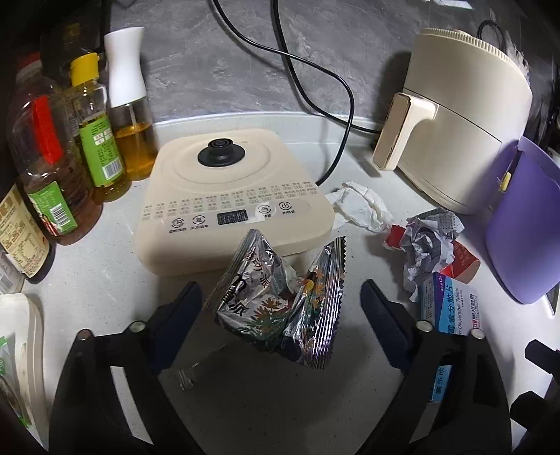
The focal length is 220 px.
Note to self: check how much farther the point at 187,79 is from the camera than the point at 308,341. Tell me briefly.
Answer: 14.8 centimeters more distance.
How far does the desk at 105,280 lie from the point of view of this shot? Answer in a sentence.
Answer: It's about 14.0 centimeters away.
The point at 186,226 — depth? Tell me briefly.
Answer: Estimated at 15.6 centimeters.
what is distance of the point at 290,384 to the camera
Tell me briefly.
Answer: Close to 10.6 centimeters.
Order the point at 399,272 and the point at 229,396 by distance to the camera: which is closest? Tell me briefly.
Answer: The point at 229,396.
